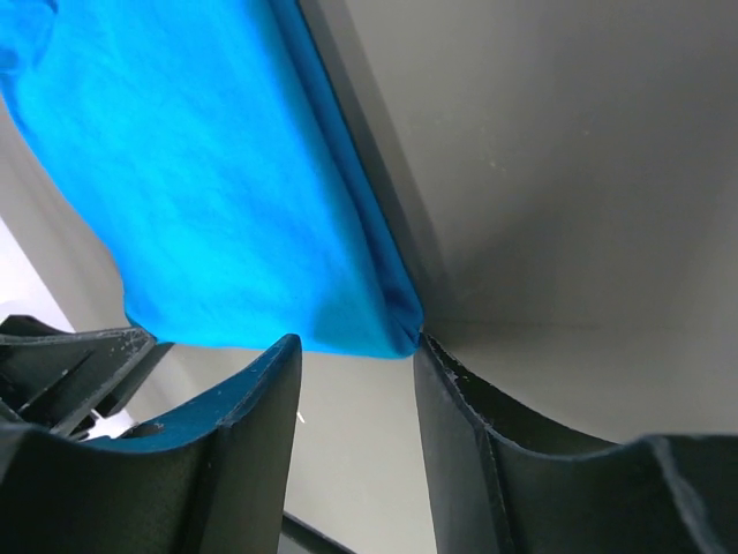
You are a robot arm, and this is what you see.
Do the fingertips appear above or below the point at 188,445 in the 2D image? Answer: above
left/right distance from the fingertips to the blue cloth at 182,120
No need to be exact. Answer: 6 cm left
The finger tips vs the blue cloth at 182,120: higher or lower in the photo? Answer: lower
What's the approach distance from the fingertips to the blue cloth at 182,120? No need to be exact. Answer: 6 cm
